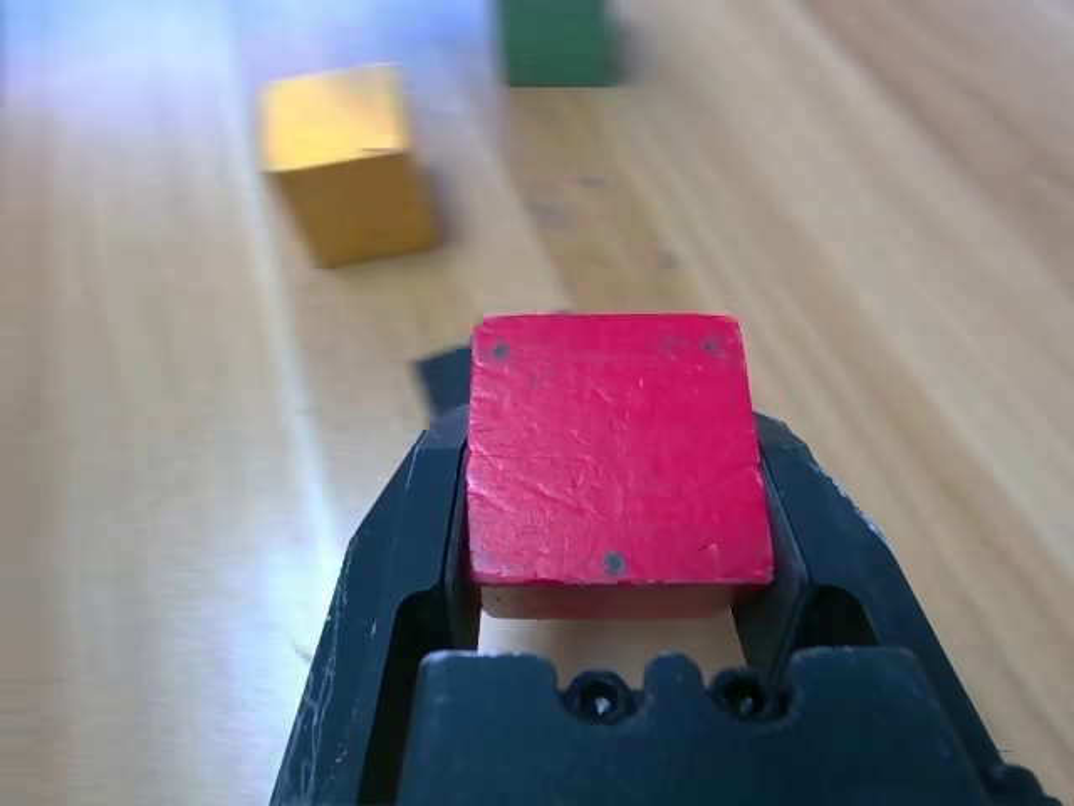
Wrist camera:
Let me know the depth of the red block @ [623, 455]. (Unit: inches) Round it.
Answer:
4 inches
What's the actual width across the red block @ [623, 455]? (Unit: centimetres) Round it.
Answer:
4 centimetres
